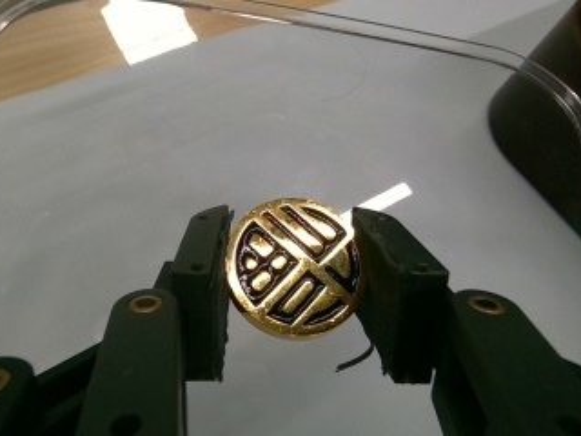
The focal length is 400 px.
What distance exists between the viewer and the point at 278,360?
0.16m

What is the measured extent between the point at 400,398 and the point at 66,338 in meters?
0.14

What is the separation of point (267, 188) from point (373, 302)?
0.376 ft

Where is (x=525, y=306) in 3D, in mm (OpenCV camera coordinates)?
(108, 41, 192)

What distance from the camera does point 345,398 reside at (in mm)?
160

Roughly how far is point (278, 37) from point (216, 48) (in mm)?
40

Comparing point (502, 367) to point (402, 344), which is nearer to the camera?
point (502, 367)

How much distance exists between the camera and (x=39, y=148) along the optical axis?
0.607 ft

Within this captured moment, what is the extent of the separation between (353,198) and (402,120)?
0.06 m

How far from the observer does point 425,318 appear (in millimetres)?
78

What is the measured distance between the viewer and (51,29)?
0.737 ft

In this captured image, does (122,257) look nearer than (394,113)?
Yes

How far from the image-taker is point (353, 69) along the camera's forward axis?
0.795 feet

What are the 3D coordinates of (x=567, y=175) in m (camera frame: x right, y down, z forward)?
(0.136, -0.021, 0.207)

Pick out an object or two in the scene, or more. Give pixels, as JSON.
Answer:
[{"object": "clear lid", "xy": [253, 117]}]

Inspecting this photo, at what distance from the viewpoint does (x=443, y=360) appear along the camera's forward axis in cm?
7.5

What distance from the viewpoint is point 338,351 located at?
16.8 centimetres
